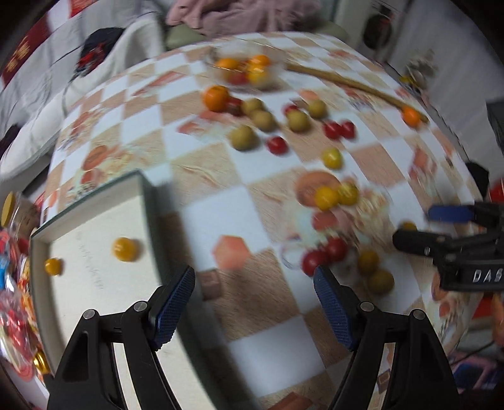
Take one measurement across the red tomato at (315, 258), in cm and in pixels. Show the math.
Real size ≈ 2.3 cm
Edges: (302, 270), (325, 251)
Size in the image = √((325 − 302)² + (270 − 251)²) = 30 px
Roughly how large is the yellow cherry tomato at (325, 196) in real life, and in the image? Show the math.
Real size ≈ 2.2 cm
Edges: (320, 186), (331, 208)
Size in the image = √((331 − 320)² + (208 − 186)²) = 25 px
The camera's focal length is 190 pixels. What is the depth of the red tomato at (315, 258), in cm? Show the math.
Distance from the camera = focal length × real size ÷ size in the image = 190 × 2.3 ÷ 30 = 14.6 cm
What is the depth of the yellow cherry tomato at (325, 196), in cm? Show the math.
Distance from the camera = focal length × real size ÷ size in the image = 190 × 2.2 ÷ 25 = 16.7 cm
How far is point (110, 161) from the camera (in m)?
0.199
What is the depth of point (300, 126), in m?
0.197
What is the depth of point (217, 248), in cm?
16.3
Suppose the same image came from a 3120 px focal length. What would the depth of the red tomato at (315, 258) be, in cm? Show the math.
Distance from the camera = focal length × real size ÷ size in the image = 3120 × 2.3 ÷ 30 = 239.2 cm
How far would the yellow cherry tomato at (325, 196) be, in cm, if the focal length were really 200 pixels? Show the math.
Distance from the camera = focal length × real size ÷ size in the image = 200 × 2.2 ÷ 25 = 17.6 cm
